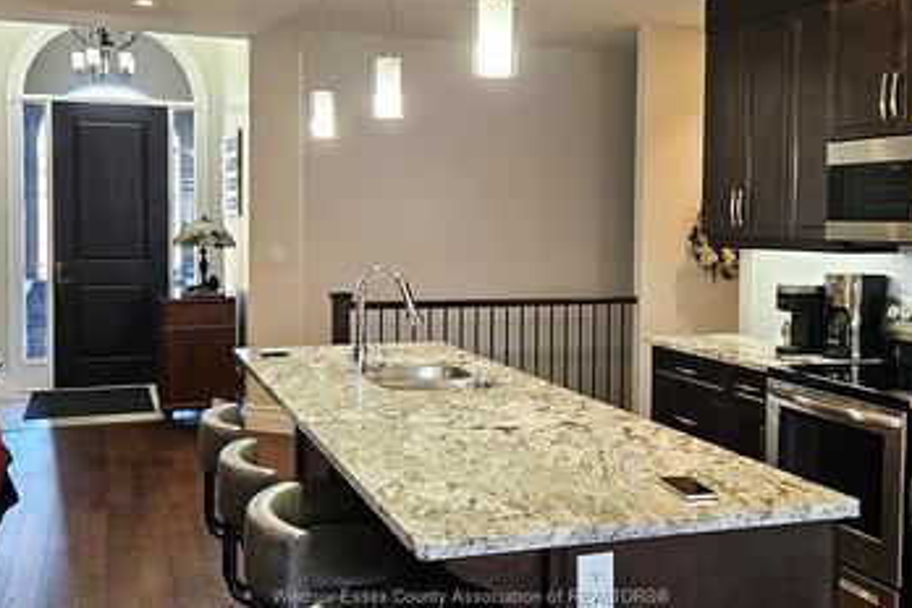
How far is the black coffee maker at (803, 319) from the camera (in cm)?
403.9
